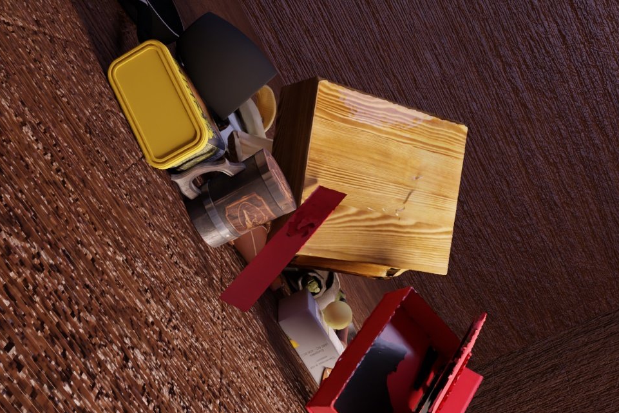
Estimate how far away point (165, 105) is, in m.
0.640
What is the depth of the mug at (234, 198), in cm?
68.6
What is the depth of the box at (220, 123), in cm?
102.4
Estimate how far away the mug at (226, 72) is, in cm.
68.6
